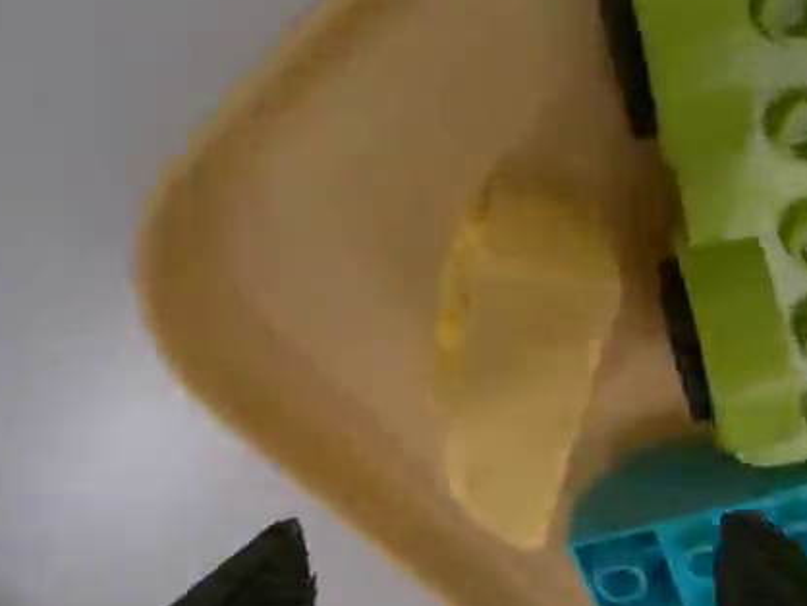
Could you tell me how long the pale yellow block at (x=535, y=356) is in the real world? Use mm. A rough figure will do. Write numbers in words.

Fifty-two millimetres.

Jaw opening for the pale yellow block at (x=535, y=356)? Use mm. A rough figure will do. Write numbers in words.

Twenty-six millimetres.

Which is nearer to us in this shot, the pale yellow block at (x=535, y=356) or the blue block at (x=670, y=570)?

The pale yellow block.

